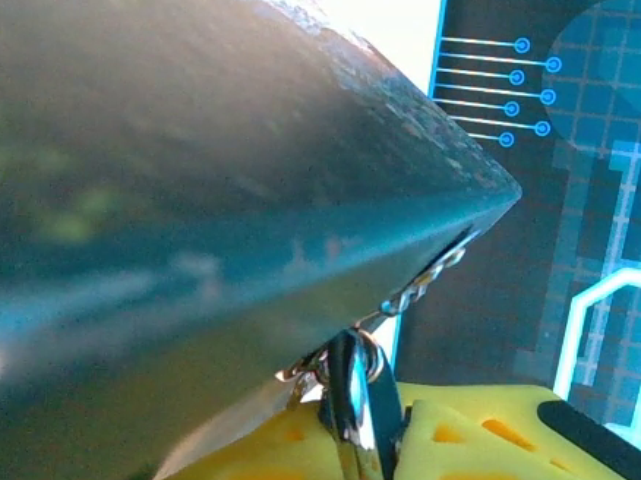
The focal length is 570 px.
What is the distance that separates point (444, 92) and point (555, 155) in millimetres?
156

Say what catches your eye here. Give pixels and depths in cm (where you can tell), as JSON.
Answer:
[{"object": "padlock", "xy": [360, 423], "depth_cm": 8.0}, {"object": "dark box", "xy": [147, 171]}]

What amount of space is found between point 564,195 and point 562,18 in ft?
0.67

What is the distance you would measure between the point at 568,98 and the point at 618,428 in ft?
1.33

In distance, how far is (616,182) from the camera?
2.072 ft

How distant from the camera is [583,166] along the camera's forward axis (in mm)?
644

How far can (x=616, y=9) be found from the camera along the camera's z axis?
0.60m

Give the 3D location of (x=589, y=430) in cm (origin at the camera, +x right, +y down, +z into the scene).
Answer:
(4.9, 3.5, 10.0)

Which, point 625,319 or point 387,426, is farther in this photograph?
point 625,319

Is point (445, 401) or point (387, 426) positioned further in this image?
point (445, 401)

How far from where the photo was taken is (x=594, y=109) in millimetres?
629

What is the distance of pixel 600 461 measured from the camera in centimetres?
9.7

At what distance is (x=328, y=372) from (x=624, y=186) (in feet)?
2.15

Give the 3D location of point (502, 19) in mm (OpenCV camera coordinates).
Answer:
(216, -262, 655)

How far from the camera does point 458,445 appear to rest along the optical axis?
7.4cm

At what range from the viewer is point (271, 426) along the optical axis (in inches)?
3.19

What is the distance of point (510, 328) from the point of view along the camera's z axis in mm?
709
